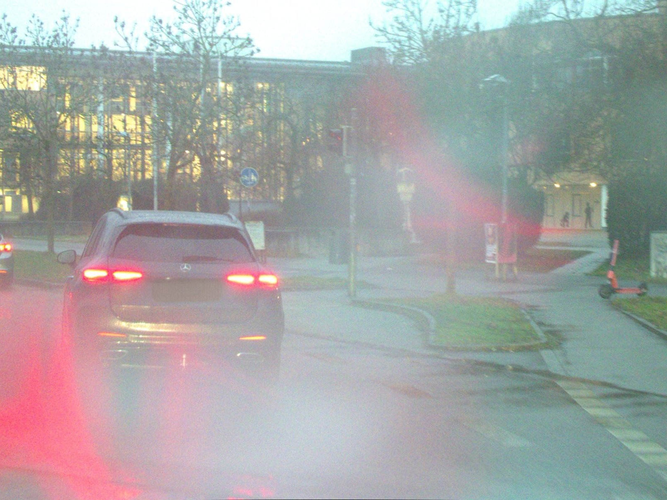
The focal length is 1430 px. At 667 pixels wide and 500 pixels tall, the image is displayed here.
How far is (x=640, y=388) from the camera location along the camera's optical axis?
45.8 feet

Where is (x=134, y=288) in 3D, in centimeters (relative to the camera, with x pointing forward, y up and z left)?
(1142, -31, 160)

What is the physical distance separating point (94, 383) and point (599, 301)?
47.5ft

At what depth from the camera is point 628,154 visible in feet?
115

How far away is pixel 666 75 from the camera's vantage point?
118 feet

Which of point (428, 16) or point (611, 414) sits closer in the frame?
point (611, 414)

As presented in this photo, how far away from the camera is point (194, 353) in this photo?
11.5 metres

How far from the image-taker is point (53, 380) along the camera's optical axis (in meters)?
11.3

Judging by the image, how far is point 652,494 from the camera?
7680mm

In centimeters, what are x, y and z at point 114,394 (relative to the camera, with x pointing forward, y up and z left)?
(1139, -115, 175)

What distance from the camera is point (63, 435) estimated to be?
36.9 ft

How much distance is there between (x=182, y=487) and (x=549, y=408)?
3109 mm

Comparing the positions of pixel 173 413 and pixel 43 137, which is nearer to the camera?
pixel 173 413

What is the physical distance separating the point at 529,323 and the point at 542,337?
2.05 meters

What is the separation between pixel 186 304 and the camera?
37.7ft

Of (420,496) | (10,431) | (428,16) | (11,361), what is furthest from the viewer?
(428,16)

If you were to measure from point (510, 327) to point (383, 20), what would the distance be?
799cm

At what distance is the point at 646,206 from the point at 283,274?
95.0 feet

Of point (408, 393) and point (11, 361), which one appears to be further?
point (408, 393)

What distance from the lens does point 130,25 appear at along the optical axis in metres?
37.7

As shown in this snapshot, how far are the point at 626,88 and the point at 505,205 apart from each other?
4.63m

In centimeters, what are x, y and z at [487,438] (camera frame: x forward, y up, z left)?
(1018, -133, -110)

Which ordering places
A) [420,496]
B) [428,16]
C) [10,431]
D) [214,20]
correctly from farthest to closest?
[214,20]
[428,16]
[10,431]
[420,496]
